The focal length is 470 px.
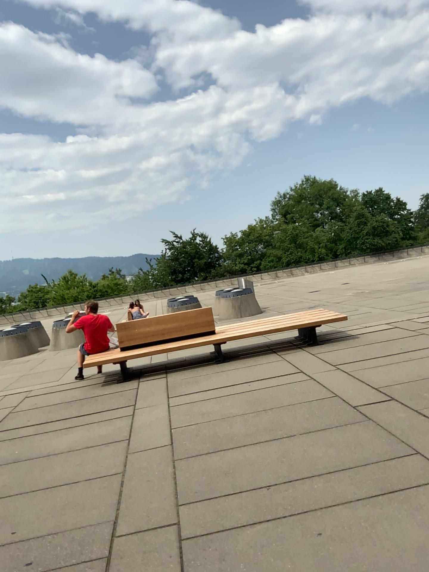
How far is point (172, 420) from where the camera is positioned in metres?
4.78

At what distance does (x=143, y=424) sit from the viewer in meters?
4.77

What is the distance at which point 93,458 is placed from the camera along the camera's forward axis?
13.4 ft

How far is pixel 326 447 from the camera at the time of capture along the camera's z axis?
3598mm

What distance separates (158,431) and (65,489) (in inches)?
43.9

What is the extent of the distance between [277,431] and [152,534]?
1.57 metres

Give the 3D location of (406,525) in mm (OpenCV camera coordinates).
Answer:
(1000, 1258, 2479)

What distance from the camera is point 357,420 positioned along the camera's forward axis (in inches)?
158

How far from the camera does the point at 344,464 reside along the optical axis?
327 cm

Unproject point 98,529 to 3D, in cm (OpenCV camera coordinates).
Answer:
(-72, 151, 293)

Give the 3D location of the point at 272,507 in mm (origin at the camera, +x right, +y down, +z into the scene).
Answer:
(346, 1347, 2867)

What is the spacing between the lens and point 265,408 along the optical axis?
4.68 m

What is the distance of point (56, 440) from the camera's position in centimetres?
468

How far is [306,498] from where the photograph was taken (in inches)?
115
